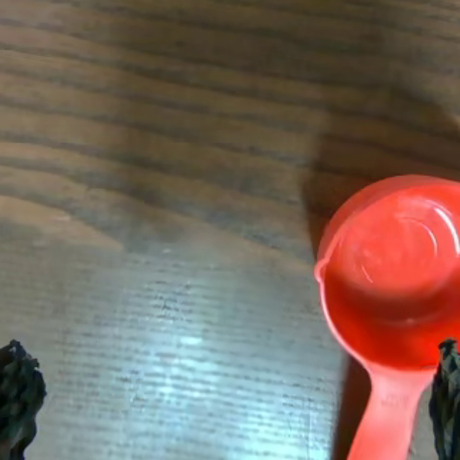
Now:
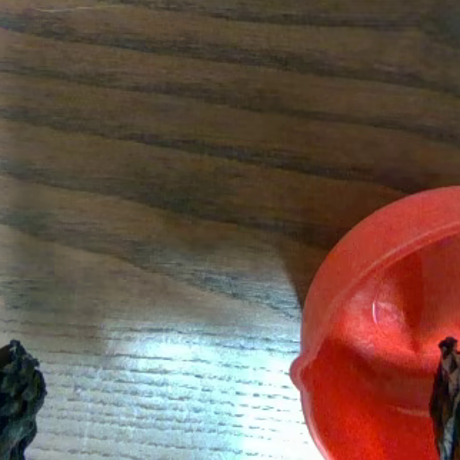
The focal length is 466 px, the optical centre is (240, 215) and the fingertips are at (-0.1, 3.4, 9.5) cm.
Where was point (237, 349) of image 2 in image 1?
[274, 284]
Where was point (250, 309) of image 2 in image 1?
[284, 257]
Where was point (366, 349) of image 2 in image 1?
[357, 282]
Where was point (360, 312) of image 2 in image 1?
[353, 259]
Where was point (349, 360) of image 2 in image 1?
[348, 289]
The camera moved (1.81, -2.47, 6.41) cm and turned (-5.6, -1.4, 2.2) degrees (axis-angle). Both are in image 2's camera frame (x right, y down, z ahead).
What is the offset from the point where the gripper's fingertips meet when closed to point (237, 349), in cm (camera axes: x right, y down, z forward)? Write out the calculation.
In image 1: (274, 284)
Lens distortion: small
With the camera's turn undone = (274, 284) rotated by (5.6, 1.4, -2.2) degrees = (287, 237)
Shift in y = 237 − 349 = -112 px
Pixels from centre = 237 − 215 = 22 px
Depth = (focal length × move down − pixels from centre × move ahead) / shift = (466 × (-2.47) − 22 × 6.41) / (-112) = (-1151.02 − 141.02) / (-112) = -1292.04 / (-112) = 11.5 cm
Right of the camera = (x − centre x) × depth / focal length = (237 − 240) × 11.5 / 466 = -0.1 cm
Down from the camera = (y − centre y) × depth / focal length = (349 − 215) × 11.5 / 466 = 3.3 cm
From the fingertips = (right, down, depth) − fingertips = (-0.1, 3.3, 11.5) − (-0.1, 3.4, 9.5) = (0.0, -0.1, 2.0) cm
Would closing now pinch that exact spot? no
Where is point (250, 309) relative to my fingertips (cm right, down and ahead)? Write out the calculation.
In image 1: (284, 257)
Lens distortion: small
With the camera's turn undone = (284, 257) rotated by (5.6, 1.4, -2.2) degrees = (296, 209)
Shift in y = 209 − 309 = -100 px
Pixels from centre = 209 − 215 = -6 px
Depth = (focal length × move down − pixels from centre × move ahead) / shift = (466 × (-2.47) − (-6) × 6.41) / (-100) = (-1151.02 − (-38.46)) / (-100) = -1112.56 / (-100) = 11.1 cm
Right of the camera = (x − centre x) × depth / focal length = (250 − 240) × 11.1 / 466 = 0.2 cm
Down from the camera = (y − centre y) × depth / focal length = (309 − 215) × 11.1 / 466 = 2.2 cm
From the fingertips = (right, down, depth) − fingertips = (0.2, 2.2, 11.1) − (-0.1, 3.4, 9.5) = (0.3, -1.2, 1.6) cm
Would closing now pinch that exact spot? no
